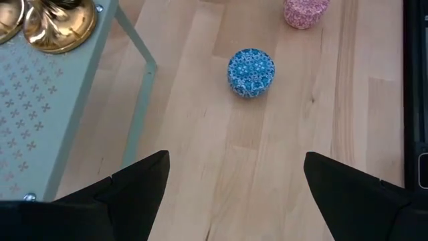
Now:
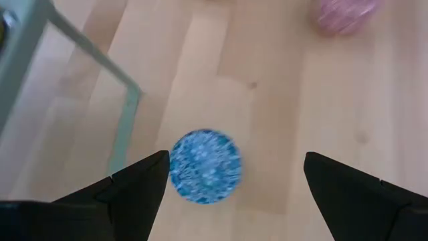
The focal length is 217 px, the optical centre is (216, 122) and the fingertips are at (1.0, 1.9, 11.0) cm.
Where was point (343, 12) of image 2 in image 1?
[301, 11]
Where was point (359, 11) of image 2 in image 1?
[312, 12]
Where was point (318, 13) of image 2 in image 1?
[286, 12]
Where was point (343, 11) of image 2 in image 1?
[301, 10]
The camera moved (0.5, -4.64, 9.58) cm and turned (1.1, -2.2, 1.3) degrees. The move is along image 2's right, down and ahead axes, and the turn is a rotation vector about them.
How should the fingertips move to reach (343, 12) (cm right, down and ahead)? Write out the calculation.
Same point in image 1: (301, 11)
Lens distortion: small
With the camera's turn undone = (301, 11) rotated by (-1.1, 2.2, -1.3) degrees = (307, 13)
Shift in x = 307 − 343 = -36 px
Pixels from centre = 307 − 216 = 91 px
Depth = (focal length × move right − pixels from centre × move ahead) / shift = (217 × 0.5 − 91 × 9.58) / (-36) = (108.5 − 871.78) / (-36) = -763.28 / (-36) = 21.2 cm
Right of the camera ≈ 12.6 cm
Down from the camera ≈ -10.9 cm
From the fingertips = (right, down, depth) − fingertips = (12.6, -10.9, 21.2) − (1.0, 1.9, 11.0) = (11.6, -12.8, 10.2) cm
Between the fingers? no
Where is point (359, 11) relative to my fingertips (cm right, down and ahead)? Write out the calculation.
Same point in image 1: (312, 12)
Lens distortion: small
With the camera's turn undone = (312, 12) rotated by (-1.1, 2.2, -1.3) degrees = (319, 13)
Shift in x = 319 − 359 = -40 px
Pixels from centre = 319 − 216 = 103 px
Depth = (focal length × move right − pixels from centre × move ahead) / shift = (217 × 0.5 − 103 × 9.58) / (-40) = (108.5 − 986.74) / (-40) = -878.24 / (-40) = 22.0 cm
Right of the camera ≈ 14.7 cm
Down from the camera ≈ -11.4 cm
From the fingertips = (right, down, depth) − fingertips = (14.7, -11.4, 22.0) − (1.0, 1.9, 11.0) = (13.7, -13.3, 11.0) cm
Between the fingers? no
